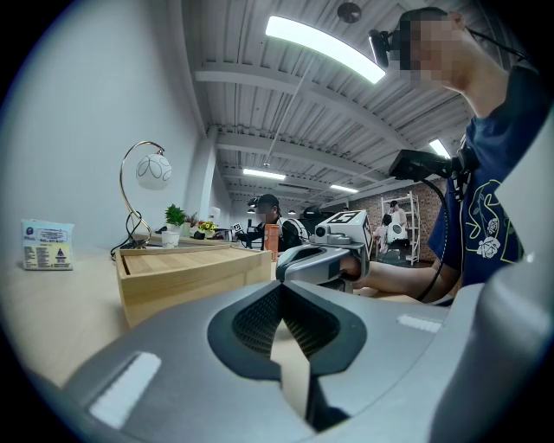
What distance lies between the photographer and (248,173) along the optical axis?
401.9 centimetres

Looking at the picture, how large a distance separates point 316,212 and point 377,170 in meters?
4.205

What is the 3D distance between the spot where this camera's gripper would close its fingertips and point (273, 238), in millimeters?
401

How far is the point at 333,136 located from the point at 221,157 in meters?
3.438

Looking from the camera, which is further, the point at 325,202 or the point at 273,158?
the point at 325,202

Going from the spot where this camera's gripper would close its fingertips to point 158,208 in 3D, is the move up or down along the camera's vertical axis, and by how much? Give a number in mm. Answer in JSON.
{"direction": "up", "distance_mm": 176}

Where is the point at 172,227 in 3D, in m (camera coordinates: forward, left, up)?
(1.132, 1.087, -0.104)

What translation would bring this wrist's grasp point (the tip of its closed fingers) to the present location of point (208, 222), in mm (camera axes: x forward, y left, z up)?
(1150, 736, 3)

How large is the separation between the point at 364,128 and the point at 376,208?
3.197 metres

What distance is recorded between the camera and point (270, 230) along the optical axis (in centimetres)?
50.5

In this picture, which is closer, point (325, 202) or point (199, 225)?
point (199, 225)

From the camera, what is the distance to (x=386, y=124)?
6.351 feet

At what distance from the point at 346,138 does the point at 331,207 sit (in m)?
3.096

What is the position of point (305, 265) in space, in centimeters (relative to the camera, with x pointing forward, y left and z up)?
(14.2, -3.1, -5.3)

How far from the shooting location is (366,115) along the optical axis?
1.753 m

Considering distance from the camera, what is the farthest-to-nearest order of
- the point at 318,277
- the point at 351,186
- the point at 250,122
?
the point at 351,186
the point at 250,122
the point at 318,277

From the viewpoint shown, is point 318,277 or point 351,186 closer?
point 318,277

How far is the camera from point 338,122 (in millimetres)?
2297

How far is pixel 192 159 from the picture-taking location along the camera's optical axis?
7.066 feet

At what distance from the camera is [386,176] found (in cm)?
400.1

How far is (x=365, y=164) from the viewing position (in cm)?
375.4

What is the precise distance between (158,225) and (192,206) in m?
0.952

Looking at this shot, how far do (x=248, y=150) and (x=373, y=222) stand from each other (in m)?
4.851

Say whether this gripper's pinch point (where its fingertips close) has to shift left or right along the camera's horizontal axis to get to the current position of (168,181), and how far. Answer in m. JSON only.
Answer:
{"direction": "left", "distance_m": 0.408}

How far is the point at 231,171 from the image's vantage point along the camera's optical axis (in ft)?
15.039

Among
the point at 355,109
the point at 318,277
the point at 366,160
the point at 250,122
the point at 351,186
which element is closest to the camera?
the point at 318,277

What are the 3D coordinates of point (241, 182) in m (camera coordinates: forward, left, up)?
(5.135, 1.533, 1.460)
